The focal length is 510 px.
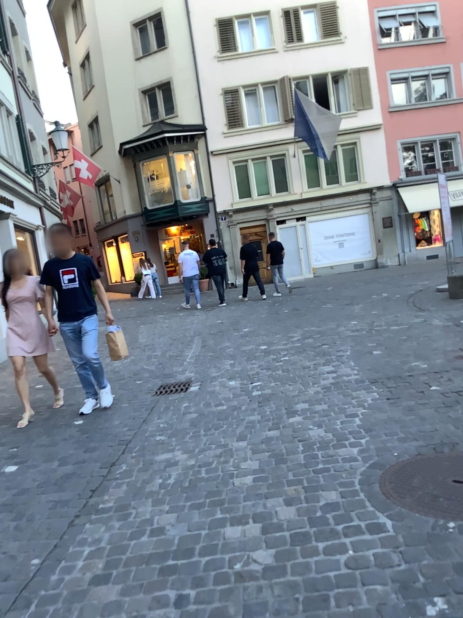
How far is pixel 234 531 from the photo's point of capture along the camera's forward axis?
2.36m

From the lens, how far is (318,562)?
2.01 meters

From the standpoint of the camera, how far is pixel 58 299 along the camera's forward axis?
467cm

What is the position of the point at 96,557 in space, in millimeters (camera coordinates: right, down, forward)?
(-609, 1160, 2332)

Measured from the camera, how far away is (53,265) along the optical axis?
468 centimetres

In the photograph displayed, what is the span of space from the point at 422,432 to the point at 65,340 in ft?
10.6

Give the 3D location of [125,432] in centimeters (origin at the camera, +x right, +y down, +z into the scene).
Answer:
(-83, 103, 407)

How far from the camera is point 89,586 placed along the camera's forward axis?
6.95 ft

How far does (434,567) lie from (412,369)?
2723 millimetres

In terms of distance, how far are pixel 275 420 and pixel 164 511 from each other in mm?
1333

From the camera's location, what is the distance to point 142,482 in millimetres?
3070

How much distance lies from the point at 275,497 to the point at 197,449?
3.22 feet

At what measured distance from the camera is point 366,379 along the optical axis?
438cm

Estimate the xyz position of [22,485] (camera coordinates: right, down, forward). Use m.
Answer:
(-1.33, 1.17, 3.27)

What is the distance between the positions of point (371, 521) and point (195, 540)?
79 cm

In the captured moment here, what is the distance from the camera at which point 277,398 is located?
432 cm

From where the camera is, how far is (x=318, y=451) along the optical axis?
10.1 feet

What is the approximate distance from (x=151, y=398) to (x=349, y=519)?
3004mm
